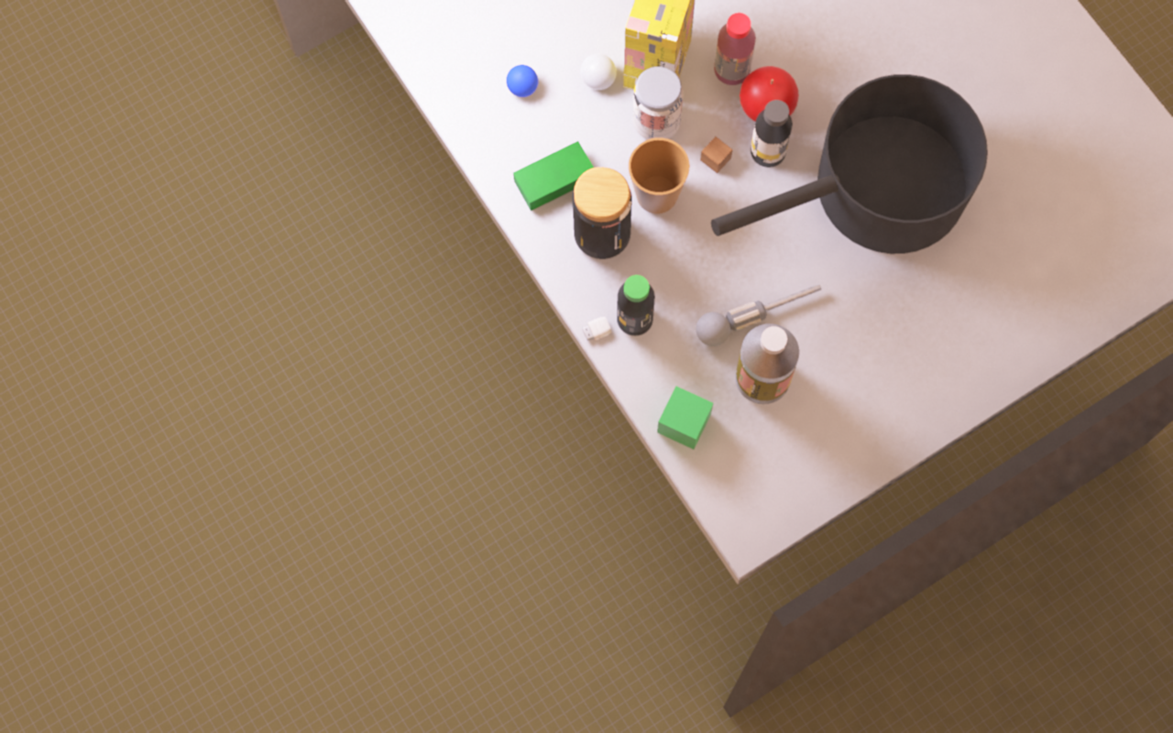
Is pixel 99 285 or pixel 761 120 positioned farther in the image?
pixel 99 285

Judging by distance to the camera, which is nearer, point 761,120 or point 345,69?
point 761,120

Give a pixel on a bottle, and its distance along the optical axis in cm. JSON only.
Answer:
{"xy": [635, 306], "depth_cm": 220.4}

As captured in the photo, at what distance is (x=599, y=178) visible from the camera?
7.246 feet

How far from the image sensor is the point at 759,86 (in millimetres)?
2321

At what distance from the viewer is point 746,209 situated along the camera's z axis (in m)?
2.20

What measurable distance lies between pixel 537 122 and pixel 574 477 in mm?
821

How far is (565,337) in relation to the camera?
3.10 m

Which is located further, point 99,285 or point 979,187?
point 99,285

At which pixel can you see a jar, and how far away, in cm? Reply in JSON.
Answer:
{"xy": [602, 213], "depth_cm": 219.5}

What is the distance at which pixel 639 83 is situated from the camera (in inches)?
89.96

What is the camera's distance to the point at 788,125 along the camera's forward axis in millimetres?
2276

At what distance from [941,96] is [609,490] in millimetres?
1000

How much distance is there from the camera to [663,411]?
2212 millimetres

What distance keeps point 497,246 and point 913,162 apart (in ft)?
3.23

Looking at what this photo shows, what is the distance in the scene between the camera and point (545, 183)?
2.33 meters

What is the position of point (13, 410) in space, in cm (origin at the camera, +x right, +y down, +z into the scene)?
(-96.8, 7.5, 307.1)

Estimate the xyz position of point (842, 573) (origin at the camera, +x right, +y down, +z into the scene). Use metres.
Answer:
(0.291, 0.235, 2.069)

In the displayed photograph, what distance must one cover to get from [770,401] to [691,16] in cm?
50.4
